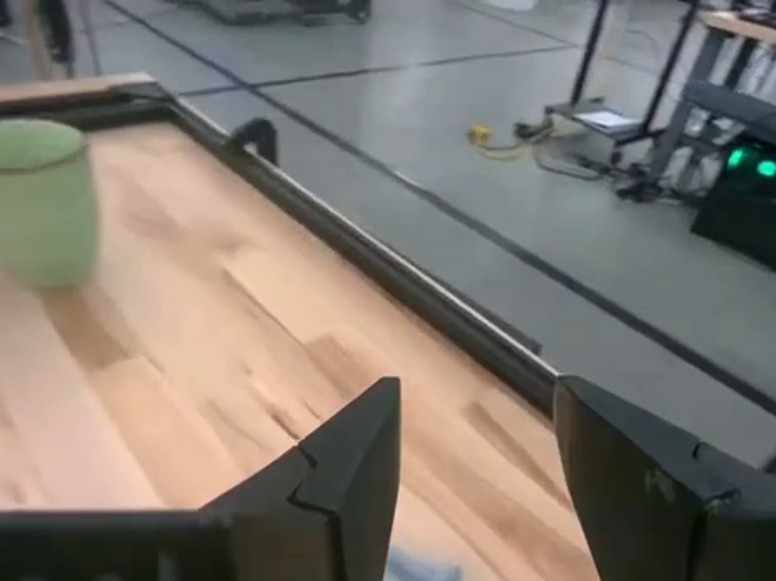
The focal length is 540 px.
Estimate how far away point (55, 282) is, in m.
0.407
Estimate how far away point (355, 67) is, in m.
3.728
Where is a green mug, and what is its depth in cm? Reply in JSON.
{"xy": [15, 173], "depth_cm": 34.2}
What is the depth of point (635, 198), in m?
2.692
